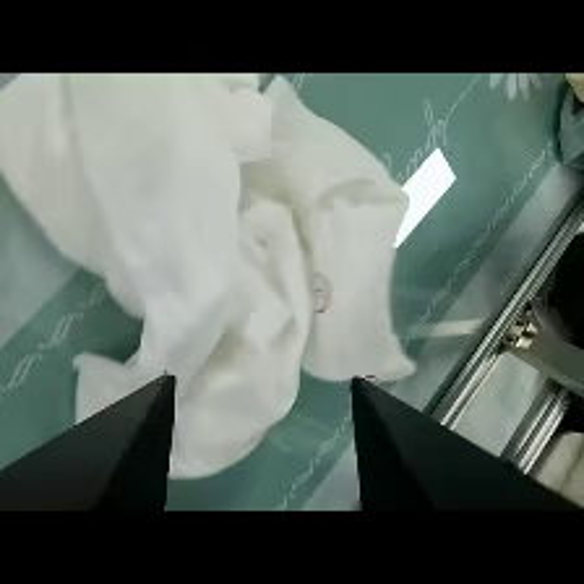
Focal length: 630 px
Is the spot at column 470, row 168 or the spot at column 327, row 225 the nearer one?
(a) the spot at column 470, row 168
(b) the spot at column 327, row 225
b
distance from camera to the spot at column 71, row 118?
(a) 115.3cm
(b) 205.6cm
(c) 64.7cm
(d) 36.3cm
d
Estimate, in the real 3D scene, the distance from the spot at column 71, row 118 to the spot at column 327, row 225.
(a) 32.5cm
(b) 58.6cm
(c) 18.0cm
c
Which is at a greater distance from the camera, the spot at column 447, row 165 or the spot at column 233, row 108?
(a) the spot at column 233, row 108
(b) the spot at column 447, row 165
b
